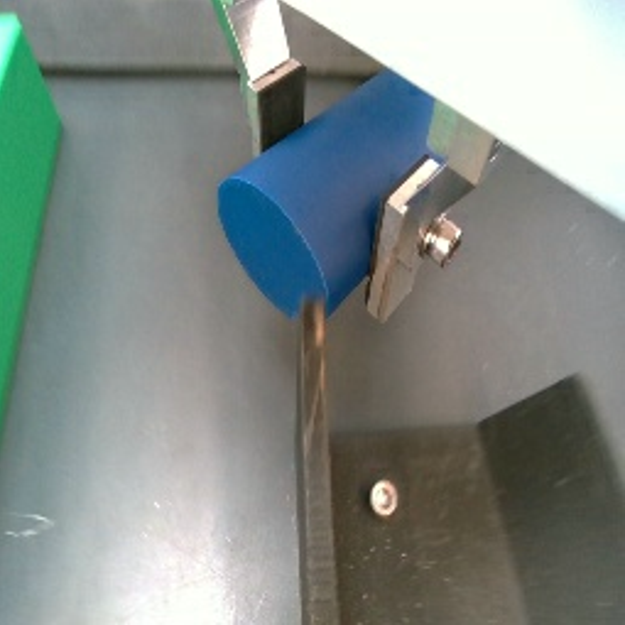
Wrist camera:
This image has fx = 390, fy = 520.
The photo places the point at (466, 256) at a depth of 21.4 cm.
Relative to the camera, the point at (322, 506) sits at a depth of 9.3 cm.
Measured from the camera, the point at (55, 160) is 23.1 cm away.
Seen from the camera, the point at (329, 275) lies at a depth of 11.7 cm.
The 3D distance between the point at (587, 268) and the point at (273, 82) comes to 19.0 cm.
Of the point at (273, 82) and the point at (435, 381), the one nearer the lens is the point at (273, 82).
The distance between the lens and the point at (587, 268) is 21.6 cm.
